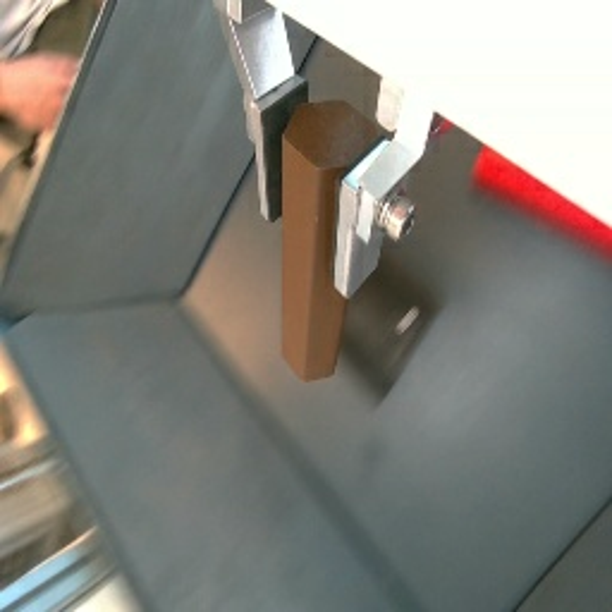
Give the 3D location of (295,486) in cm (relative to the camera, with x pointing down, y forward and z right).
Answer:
(16.8, 46.1, -0.5)

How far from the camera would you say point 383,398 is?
413 millimetres

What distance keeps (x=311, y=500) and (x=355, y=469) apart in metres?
0.060

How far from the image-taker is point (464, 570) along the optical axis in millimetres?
406

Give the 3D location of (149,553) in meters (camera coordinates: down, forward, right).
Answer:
(0.205, 0.408, -0.165)

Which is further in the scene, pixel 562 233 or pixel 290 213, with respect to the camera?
pixel 562 233

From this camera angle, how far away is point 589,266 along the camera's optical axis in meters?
0.368

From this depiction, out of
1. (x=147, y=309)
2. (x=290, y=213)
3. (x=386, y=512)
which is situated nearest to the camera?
(x=290, y=213)

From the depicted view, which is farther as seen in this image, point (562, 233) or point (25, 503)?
point (25, 503)

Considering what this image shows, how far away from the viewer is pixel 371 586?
0.424 m

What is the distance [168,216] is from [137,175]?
0.054 meters

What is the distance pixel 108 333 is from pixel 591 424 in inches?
22.77

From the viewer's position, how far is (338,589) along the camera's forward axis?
0.418 metres

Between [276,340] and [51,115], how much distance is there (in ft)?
1.741

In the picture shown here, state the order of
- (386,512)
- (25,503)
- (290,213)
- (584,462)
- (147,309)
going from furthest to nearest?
1. (25,503)
2. (147,309)
3. (386,512)
4. (584,462)
5. (290,213)

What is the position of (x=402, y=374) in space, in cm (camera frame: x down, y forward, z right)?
(6.0, 43.5, 12.1)

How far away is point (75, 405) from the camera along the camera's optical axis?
18.44 inches

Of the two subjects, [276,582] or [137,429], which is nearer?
[276,582]

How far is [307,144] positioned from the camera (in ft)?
0.409

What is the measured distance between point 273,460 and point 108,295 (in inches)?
11.61

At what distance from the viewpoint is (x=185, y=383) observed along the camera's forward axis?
49.9 centimetres

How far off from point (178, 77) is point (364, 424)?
39.3cm

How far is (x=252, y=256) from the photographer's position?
1.685 feet
